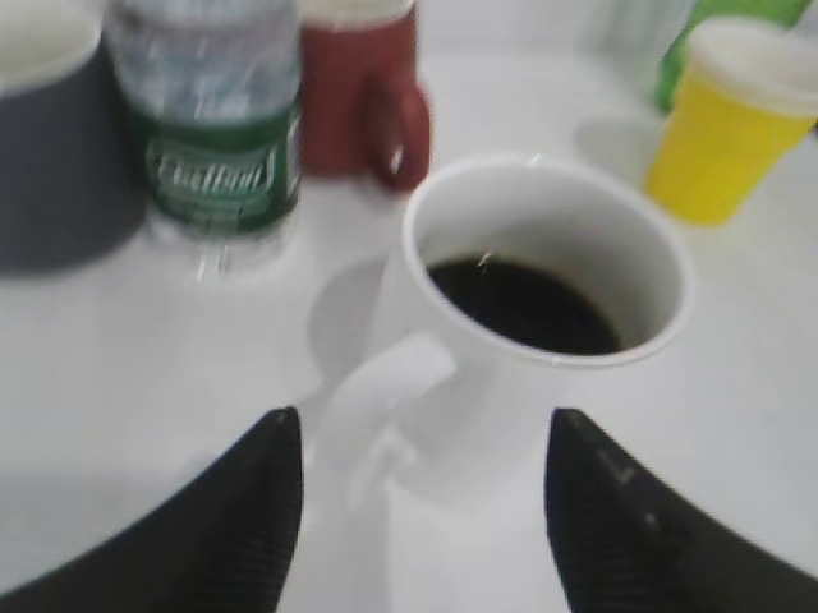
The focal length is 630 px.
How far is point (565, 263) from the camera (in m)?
0.217
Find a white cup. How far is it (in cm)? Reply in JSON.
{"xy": [450, 402], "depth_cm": 16.6}
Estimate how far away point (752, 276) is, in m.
0.309
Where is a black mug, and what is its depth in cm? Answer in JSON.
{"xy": [72, 181], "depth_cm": 21.7}
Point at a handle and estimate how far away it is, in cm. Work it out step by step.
Pixel: (396, 111)
Edges: (392, 74), (403, 191)
Size in pixels = √((403 − 392)² + (191 − 74)²) = 118 px
Real size ≈ 4.9 cm
Depth = focal length × real size ÷ size in pixels = 630 × 4.9 ÷ 118 = 26.2 cm
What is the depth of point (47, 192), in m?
0.213
